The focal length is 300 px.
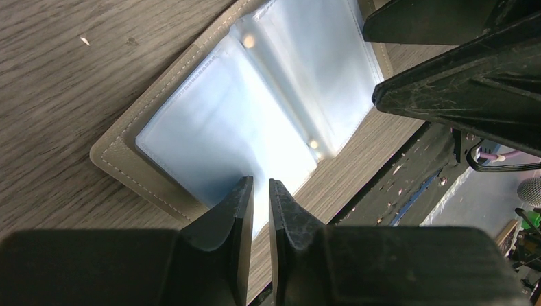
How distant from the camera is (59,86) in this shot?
0.320ft

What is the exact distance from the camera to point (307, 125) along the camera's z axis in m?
0.160

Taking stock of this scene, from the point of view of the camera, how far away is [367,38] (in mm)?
164

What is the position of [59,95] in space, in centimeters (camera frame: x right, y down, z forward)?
(-7.2, -2.0, 9.9)

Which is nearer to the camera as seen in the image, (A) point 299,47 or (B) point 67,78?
(B) point 67,78

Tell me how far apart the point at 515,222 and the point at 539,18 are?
678mm

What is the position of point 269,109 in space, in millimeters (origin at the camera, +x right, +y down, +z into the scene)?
(0, -21, 143)

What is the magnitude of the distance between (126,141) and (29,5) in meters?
0.051

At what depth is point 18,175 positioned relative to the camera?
98 millimetres

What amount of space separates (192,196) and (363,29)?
127 mm

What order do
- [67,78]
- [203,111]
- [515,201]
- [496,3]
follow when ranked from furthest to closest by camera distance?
[515,201], [496,3], [203,111], [67,78]

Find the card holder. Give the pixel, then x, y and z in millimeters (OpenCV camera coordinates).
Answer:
(200, 127), at (-29, -11, 123)

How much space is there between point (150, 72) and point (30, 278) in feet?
0.319

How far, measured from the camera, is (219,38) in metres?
0.123

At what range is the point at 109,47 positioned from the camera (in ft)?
0.338

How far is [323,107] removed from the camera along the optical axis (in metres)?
0.161

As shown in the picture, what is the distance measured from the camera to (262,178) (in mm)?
155
